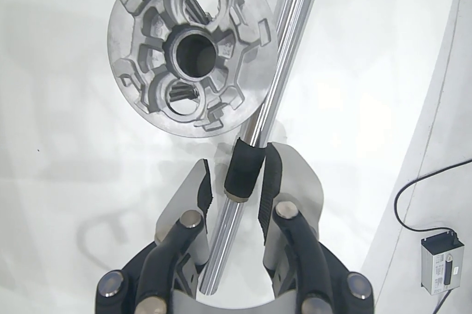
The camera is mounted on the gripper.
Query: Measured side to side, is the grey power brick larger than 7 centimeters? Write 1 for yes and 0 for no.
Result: 1
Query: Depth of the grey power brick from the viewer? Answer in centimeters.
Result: Approx. 80.9 centimeters.
